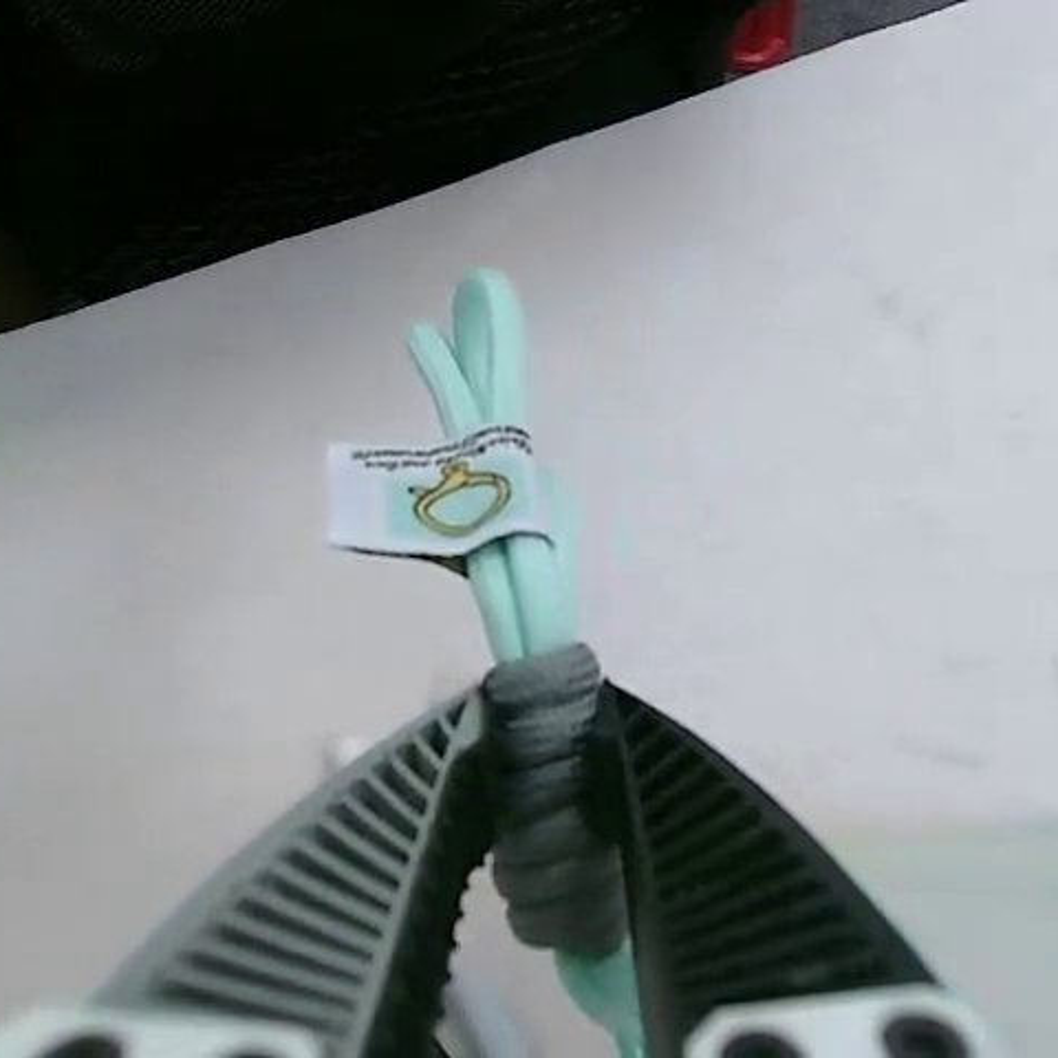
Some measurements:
<question>Please, the length of the white label near column 463, row 494 in centimeters?</question>
<answer>3</answer>
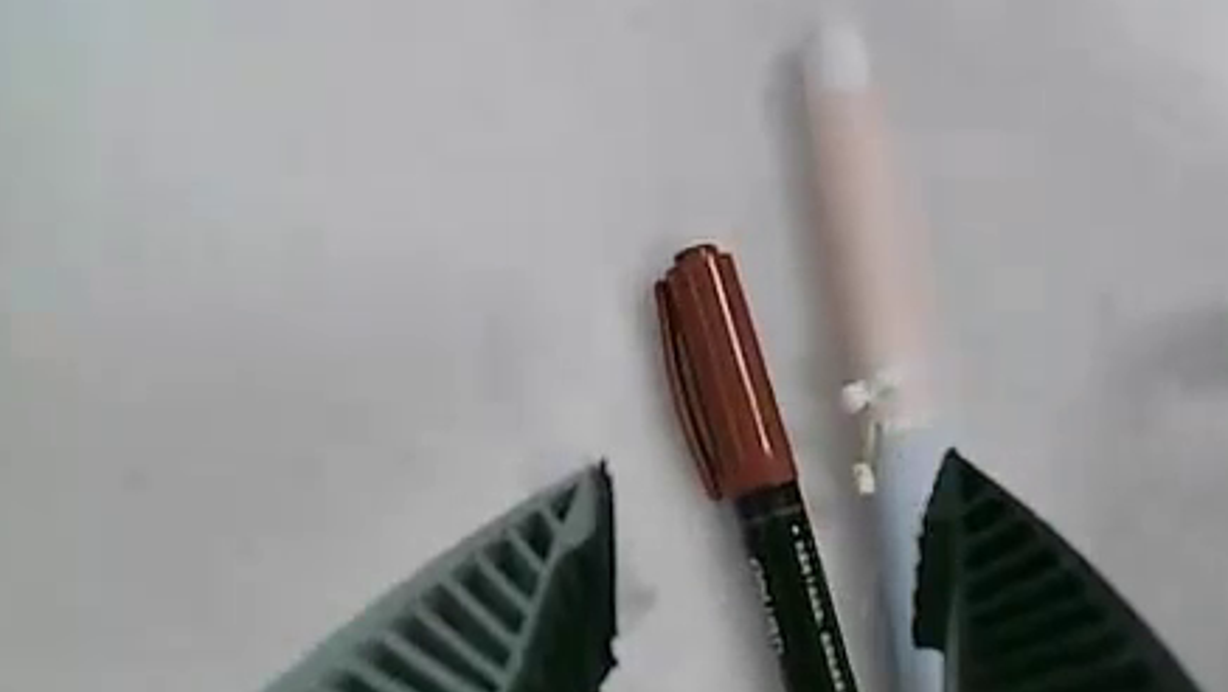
<question>Please, the length of the brown cap near column 720, row 381 in centimeters?</question>
<answer>4</answer>
